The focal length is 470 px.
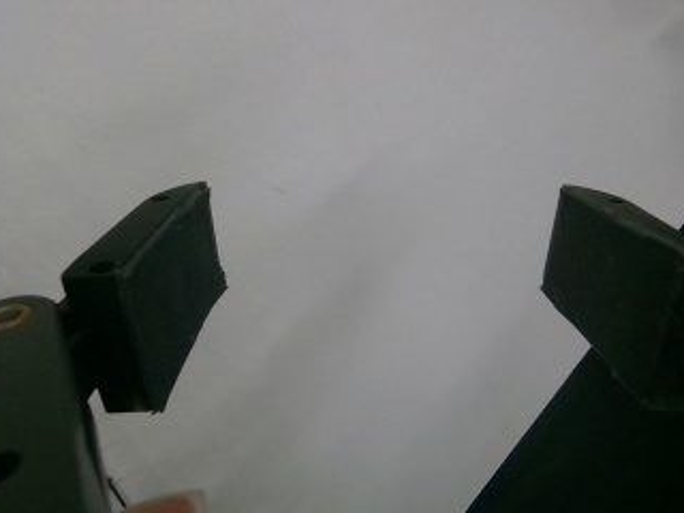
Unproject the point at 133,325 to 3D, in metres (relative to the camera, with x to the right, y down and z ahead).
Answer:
(-0.034, 0.011, 0.077)

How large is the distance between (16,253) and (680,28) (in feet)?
1.222

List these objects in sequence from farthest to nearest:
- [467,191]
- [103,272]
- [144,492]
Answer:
1. [467,191]
2. [144,492]
3. [103,272]

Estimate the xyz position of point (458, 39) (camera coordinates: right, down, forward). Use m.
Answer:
(0.064, -0.119, 0.251)

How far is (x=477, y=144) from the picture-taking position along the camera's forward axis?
238mm

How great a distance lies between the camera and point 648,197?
24.2cm

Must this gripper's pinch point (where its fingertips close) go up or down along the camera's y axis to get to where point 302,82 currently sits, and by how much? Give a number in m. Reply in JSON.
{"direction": "up", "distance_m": 0.083}

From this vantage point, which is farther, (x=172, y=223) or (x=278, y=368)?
(x=278, y=368)

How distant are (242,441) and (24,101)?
175 millimetres

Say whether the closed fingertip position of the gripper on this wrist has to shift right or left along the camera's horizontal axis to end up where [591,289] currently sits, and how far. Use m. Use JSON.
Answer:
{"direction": "right", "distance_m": 0.043}

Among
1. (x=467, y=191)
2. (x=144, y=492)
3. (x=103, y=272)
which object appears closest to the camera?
(x=103, y=272)

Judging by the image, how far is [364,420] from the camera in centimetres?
19.6

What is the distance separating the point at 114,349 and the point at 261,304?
125 mm

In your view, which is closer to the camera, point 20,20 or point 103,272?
point 103,272

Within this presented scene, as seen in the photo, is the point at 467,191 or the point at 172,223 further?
the point at 467,191

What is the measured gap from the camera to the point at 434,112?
9.43 inches

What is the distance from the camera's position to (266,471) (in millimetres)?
185

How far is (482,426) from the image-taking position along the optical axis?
0.663 feet

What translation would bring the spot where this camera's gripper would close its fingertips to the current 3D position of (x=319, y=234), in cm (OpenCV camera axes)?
(-1.8, -0.6, 10.7)

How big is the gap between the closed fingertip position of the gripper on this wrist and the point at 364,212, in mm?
115

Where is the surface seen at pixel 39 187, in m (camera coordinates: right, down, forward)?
(-0.127, -0.029, 0.198)

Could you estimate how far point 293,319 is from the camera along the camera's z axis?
203 mm

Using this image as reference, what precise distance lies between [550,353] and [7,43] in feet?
0.943

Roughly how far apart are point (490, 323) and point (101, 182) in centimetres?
18.6

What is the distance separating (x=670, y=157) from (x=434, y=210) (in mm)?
148

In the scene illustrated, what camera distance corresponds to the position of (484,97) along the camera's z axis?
0.246 metres

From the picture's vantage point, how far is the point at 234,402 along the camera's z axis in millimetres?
191
